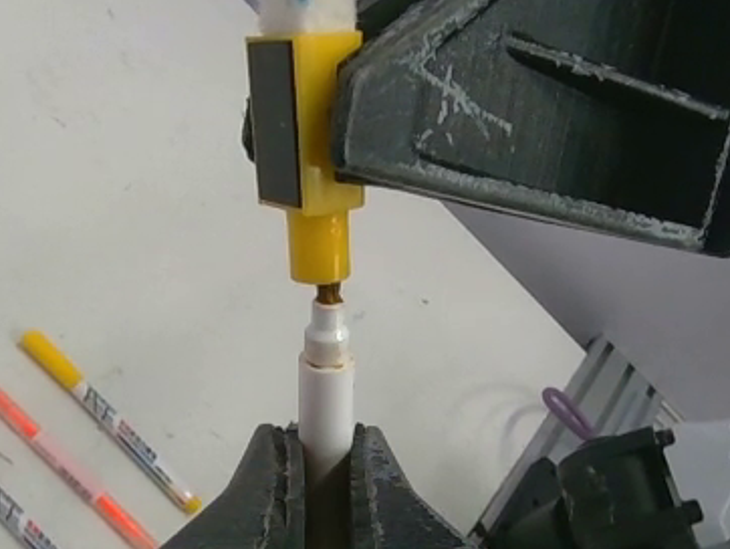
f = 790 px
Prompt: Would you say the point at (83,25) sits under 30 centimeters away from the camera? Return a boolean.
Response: False

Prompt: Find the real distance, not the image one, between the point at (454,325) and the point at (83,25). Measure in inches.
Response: About 15.3 inches

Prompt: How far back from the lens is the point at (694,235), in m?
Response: About 0.147 meters

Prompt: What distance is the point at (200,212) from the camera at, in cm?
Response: About 59.0 centimeters

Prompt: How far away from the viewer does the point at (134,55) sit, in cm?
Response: About 65.8 centimeters

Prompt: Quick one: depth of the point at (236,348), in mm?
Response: About 531 millimeters

